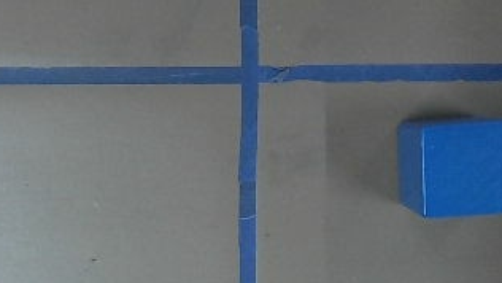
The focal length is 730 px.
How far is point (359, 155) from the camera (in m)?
0.435
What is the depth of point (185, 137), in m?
0.433
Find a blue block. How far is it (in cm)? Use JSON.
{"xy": [455, 162], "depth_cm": 38.7}
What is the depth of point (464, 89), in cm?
42.9
